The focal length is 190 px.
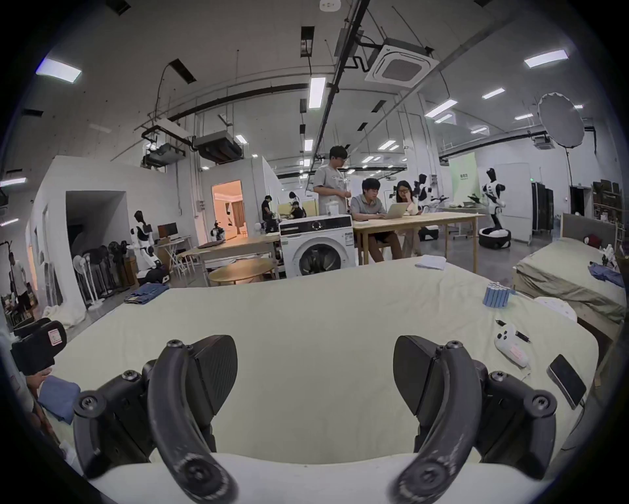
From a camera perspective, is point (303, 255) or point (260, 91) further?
point (260, 91)

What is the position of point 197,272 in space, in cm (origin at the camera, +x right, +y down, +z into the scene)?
(-265.3, 45.3, 367.8)

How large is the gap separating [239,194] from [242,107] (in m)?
3.29

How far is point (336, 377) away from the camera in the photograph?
333 mm

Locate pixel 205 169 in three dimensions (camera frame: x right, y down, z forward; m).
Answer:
(-3.911, -2.964, 5.539)

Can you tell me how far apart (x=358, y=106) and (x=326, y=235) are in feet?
24.86

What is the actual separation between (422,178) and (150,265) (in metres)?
6.09

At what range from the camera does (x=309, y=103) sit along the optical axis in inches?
131.47

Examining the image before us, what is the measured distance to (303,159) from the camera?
804.5cm

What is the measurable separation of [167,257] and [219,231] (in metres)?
1.90

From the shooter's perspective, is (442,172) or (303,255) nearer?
(303,255)

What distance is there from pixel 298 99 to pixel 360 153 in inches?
156.04

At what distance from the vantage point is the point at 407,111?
4947 mm

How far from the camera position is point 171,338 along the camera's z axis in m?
0.47

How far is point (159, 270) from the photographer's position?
2770 millimetres

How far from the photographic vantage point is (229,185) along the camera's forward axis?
604.2cm

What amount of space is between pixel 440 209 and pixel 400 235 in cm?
245.0

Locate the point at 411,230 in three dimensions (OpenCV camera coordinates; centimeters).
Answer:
(125.3, -27.8, 218.7)

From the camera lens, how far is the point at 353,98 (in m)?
5.40

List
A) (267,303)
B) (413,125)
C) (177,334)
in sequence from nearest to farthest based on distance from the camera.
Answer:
(177,334)
(267,303)
(413,125)

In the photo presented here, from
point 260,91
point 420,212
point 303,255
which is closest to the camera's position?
point 303,255

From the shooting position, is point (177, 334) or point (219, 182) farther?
point (219, 182)

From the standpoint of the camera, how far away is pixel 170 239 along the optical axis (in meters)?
4.25
